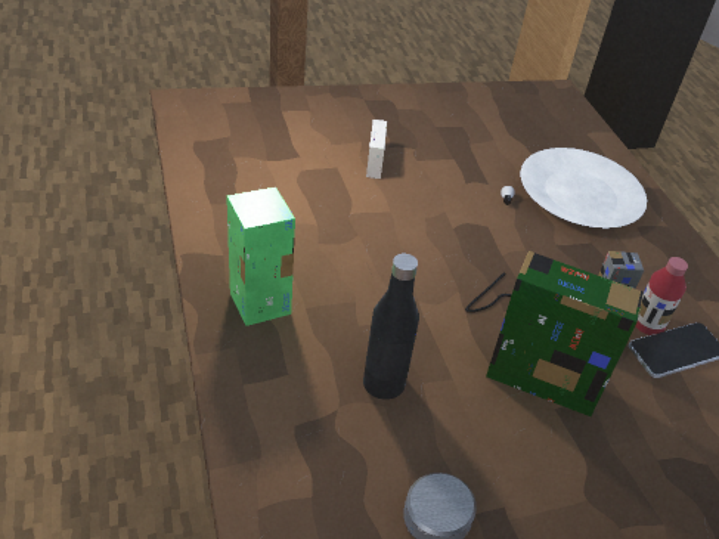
Compute the depth of the box at pixel (563, 332) in camera coordinates.
3.2 ft.
At what distance from the camera does the can at pixel (439, 510) appear?
2.9 ft.
How far is the bottle at pixel (393, 332) from me, looking through this camera?
3.2 ft.
Checking: how far is the plate at pixel (583, 188) from my camera right now?
4.8 ft.
